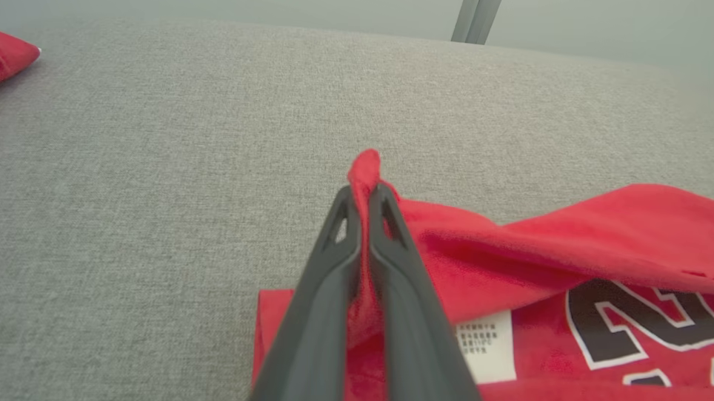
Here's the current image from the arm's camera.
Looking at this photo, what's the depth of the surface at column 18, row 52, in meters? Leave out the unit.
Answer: 0.23
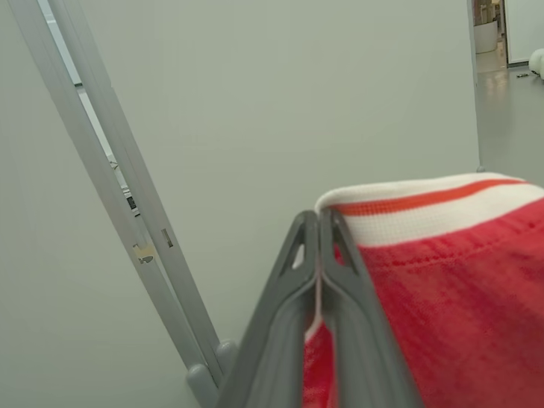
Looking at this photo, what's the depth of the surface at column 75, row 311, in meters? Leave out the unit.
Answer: 0.56
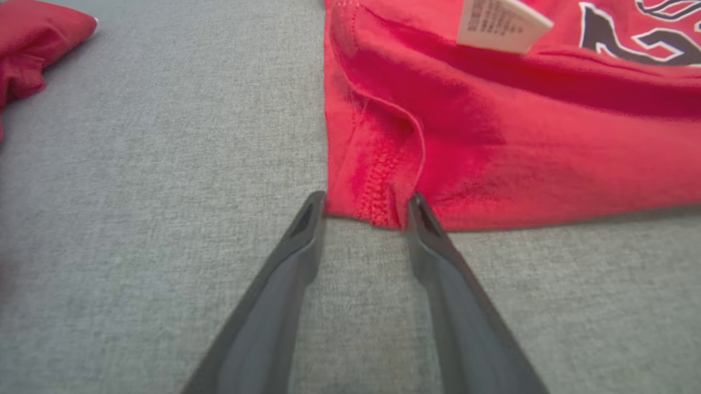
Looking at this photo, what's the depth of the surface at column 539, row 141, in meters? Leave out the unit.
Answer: 0.10
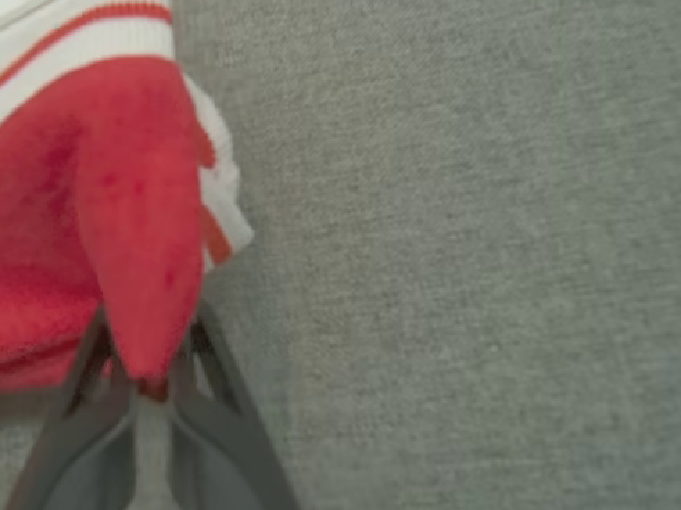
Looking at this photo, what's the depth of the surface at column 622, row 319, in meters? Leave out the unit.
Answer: 0.12
